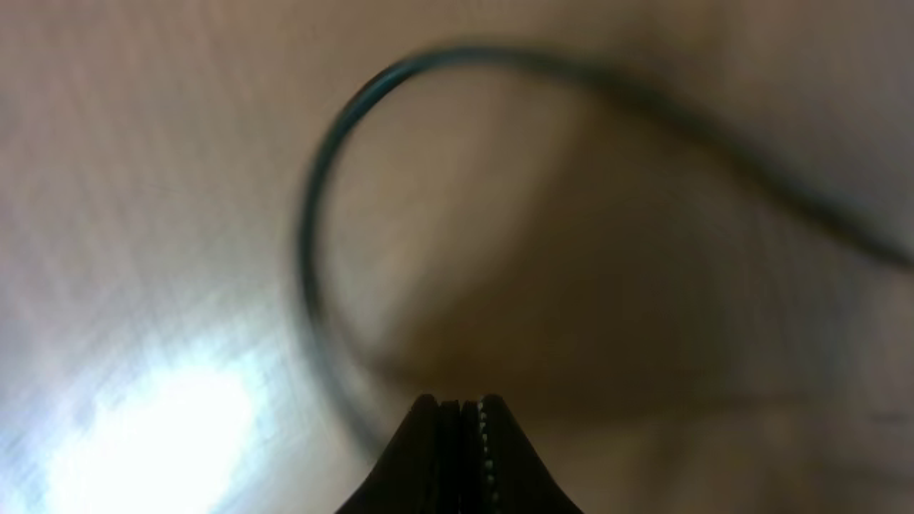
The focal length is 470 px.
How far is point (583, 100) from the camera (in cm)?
13.4
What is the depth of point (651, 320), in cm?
13.7
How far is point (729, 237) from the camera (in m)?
0.142
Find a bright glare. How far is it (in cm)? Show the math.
Position in the image: (150, 464)
Edge pixels: (70, 441), (244, 441)
Span in pixels = 244 - 70 = 174 px
Real span ~ 4.0 cm
Depth = focal length * real span / span in pixels = 470 * 4.0 / 174 = 10.8 cm
